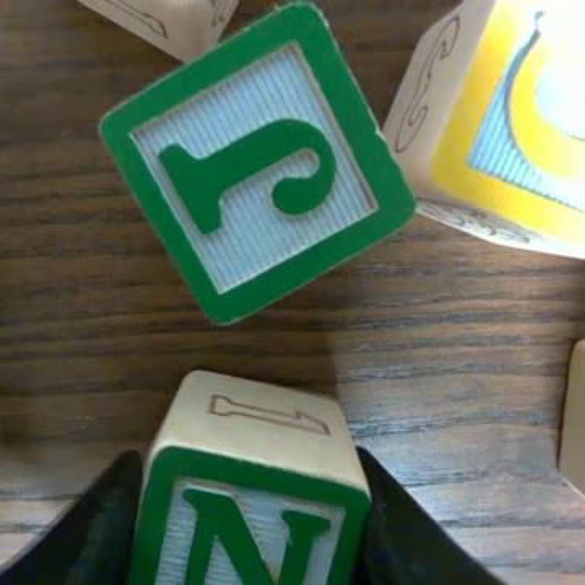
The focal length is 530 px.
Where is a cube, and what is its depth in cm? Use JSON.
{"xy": [251, 148], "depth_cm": 6.4}
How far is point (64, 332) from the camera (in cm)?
9.9
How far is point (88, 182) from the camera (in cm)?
9.4
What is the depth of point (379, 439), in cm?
10.4
